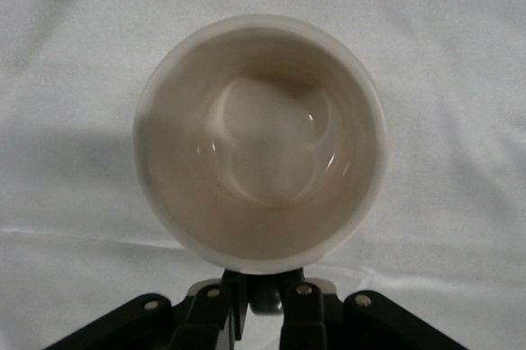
How far are the tips of the gripper jaws from the mug located at (261, 142) (meters)? 0.066
